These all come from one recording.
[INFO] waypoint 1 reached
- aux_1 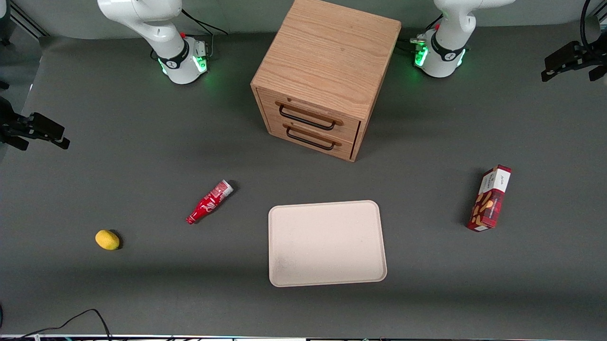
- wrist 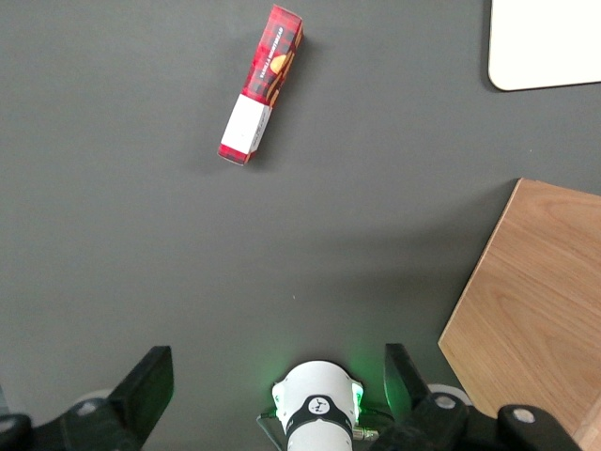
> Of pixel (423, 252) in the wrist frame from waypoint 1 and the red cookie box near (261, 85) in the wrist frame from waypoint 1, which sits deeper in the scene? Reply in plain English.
My answer is pixel (423, 252) in the wrist frame from waypoint 1.
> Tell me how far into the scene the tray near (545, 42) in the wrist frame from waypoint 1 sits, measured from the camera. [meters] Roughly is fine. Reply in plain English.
Estimated at 0.56 metres.
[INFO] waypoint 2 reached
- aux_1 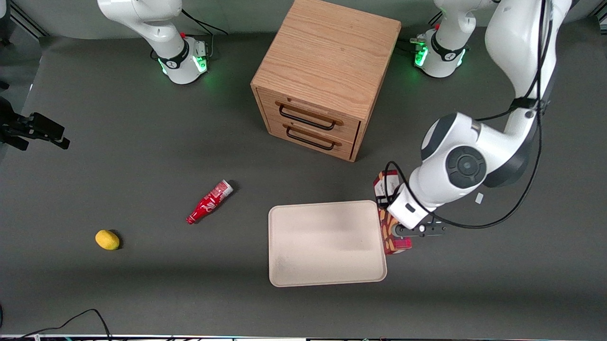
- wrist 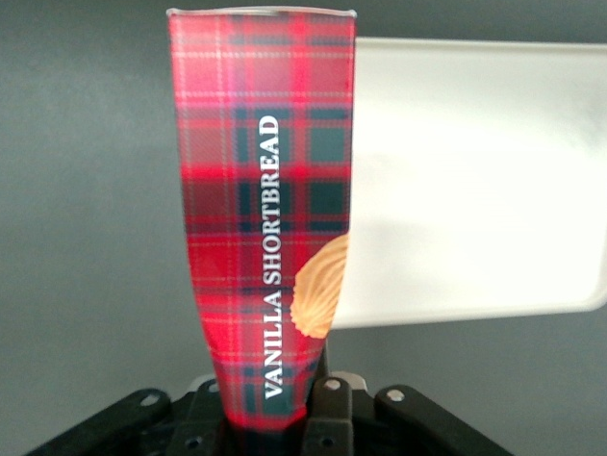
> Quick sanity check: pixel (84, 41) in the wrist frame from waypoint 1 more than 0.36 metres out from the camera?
yes
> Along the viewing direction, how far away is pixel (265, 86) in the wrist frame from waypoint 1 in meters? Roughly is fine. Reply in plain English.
It's 0.50 metres away.
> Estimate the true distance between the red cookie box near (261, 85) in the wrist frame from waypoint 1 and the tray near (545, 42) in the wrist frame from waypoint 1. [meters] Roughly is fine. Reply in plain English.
It comes to 0.45 metres.
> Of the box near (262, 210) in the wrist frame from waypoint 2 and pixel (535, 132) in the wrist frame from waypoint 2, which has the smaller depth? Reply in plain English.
Looks like the box near (262, 210) in the wrist frame from waypoint 2.
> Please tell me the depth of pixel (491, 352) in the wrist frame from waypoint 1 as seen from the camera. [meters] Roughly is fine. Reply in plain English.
It's roughly 0.55 metres from the lens.
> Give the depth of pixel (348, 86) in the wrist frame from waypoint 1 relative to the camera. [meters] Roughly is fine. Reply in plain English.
Somewhere near 0.59 metres.
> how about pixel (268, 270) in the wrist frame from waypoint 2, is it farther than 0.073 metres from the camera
yes
